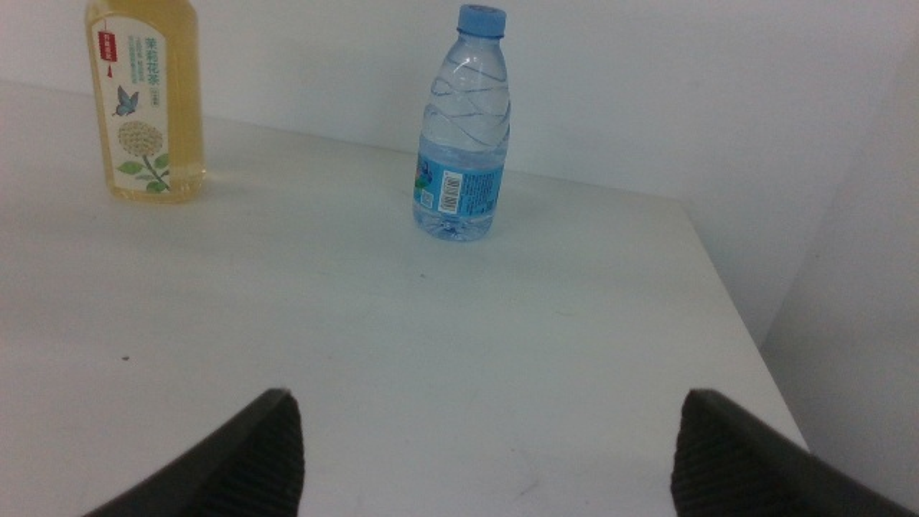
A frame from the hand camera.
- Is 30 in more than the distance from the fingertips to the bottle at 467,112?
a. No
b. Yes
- b
